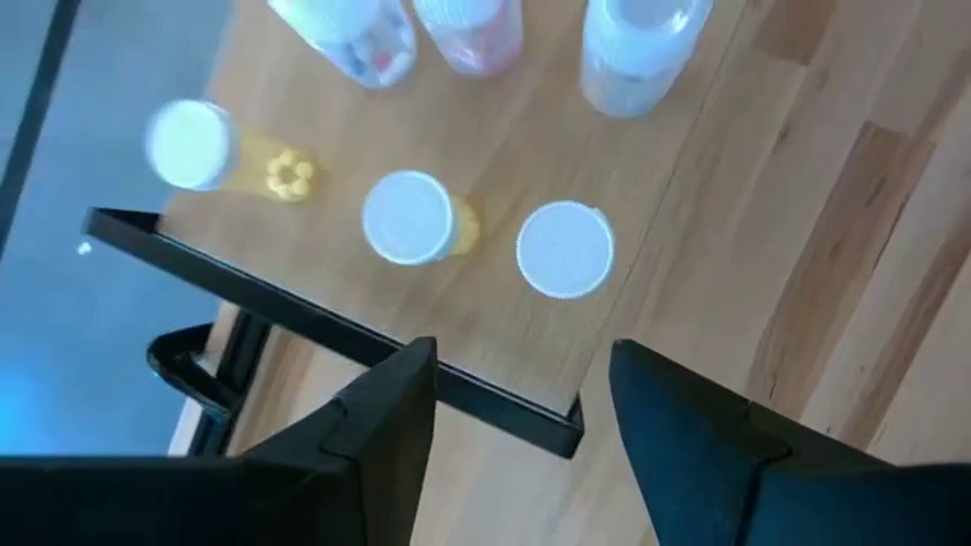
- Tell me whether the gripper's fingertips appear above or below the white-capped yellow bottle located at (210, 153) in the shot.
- The gripper's fingertips appear below the white-capped yellow bottle located at (210, 153) in the shot.
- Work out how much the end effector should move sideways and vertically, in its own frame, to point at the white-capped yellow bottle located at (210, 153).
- It's 0.095 m left and 0.040 m up in the gripper's frame.
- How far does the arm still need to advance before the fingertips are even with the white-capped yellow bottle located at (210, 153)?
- That'd be 0.055 m.
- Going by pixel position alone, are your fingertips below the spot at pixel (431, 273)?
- Yes.
